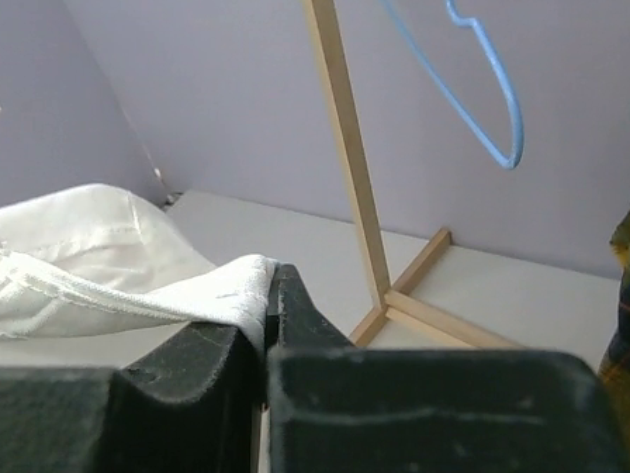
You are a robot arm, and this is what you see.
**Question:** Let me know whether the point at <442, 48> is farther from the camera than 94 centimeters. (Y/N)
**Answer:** N

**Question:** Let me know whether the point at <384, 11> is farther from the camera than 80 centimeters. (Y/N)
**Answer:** N

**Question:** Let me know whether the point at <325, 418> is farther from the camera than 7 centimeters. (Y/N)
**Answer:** N

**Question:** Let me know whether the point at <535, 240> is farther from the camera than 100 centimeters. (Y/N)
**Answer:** N

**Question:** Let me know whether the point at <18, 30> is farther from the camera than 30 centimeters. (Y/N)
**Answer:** Y

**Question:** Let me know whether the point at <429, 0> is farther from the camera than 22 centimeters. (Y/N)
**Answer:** Y

